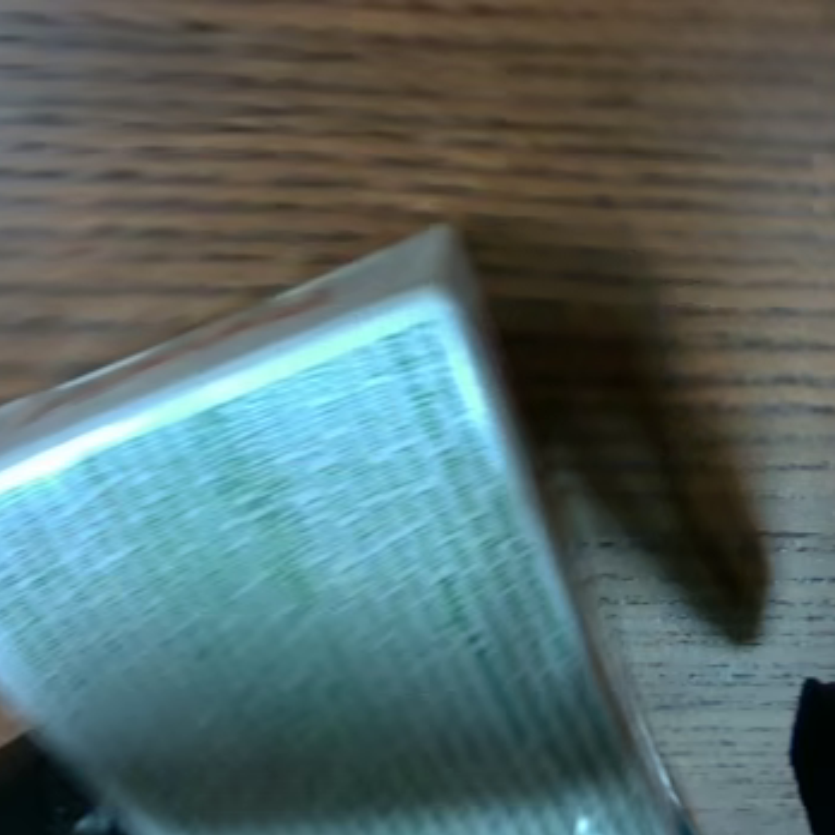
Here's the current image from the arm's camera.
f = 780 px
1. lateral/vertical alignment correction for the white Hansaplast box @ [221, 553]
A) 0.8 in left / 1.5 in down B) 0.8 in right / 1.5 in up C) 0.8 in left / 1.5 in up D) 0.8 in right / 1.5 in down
C) 0.8 in left / 1.5 in up
